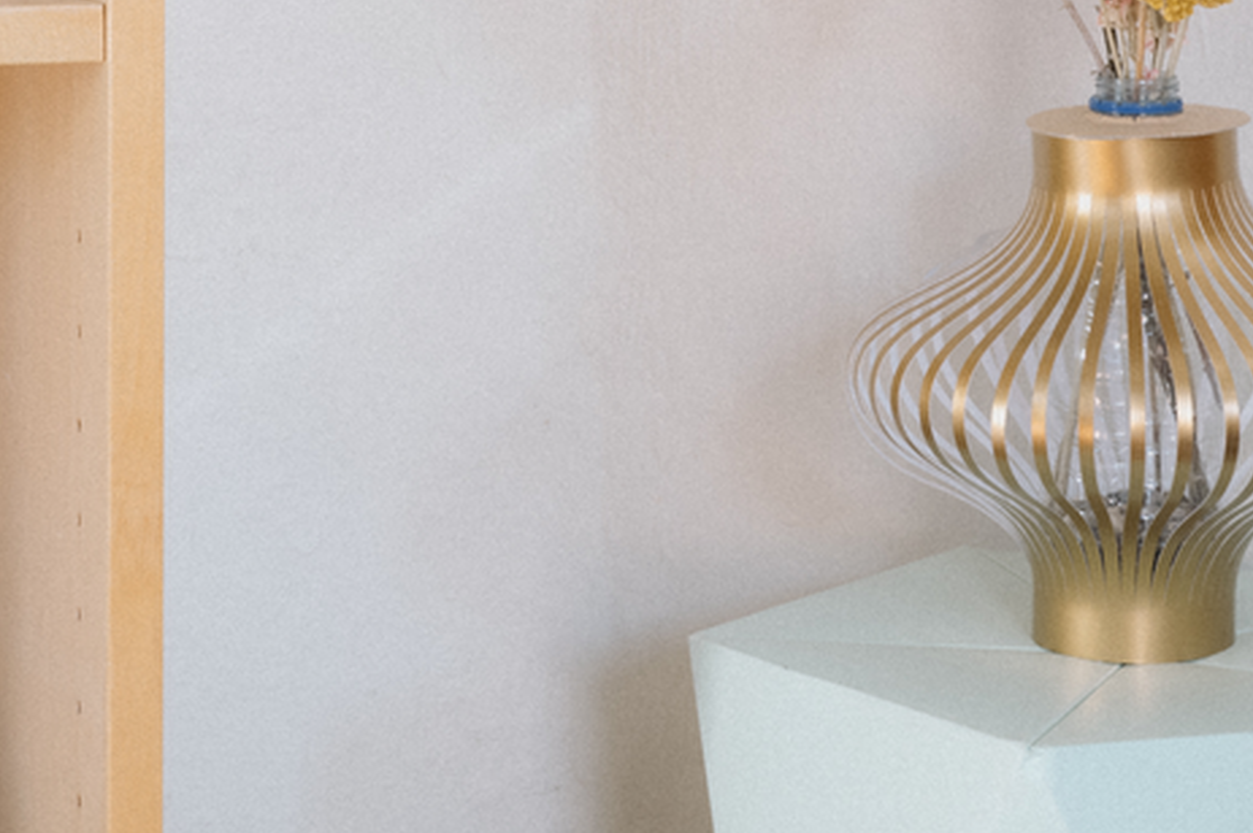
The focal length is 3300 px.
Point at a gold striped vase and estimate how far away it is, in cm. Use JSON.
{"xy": [1140, 379], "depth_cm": 119.3}
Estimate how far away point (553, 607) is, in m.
1.395
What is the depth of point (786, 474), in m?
1.399
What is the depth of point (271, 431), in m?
1.365
